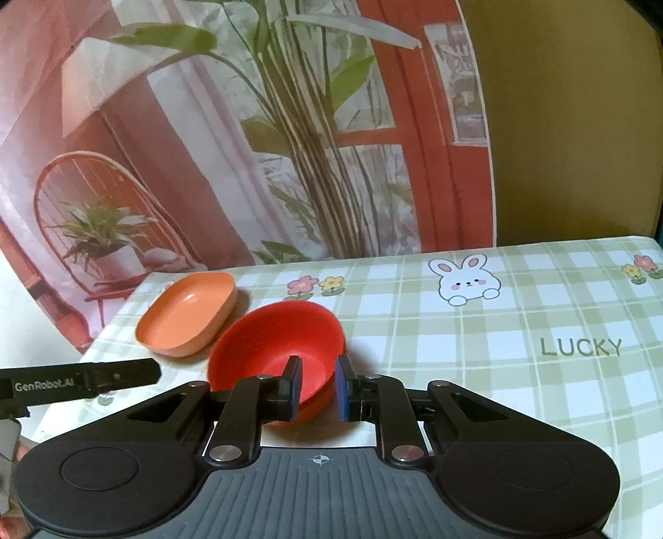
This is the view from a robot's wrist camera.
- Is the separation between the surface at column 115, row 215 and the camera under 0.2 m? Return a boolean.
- false
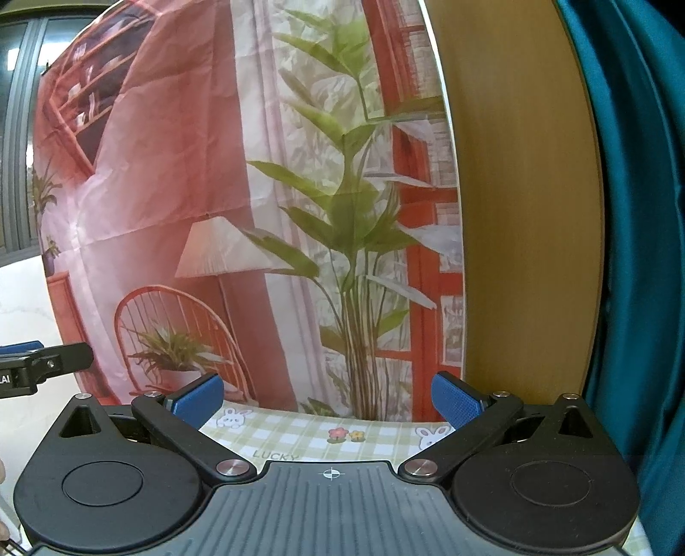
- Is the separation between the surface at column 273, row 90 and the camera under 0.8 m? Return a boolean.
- true
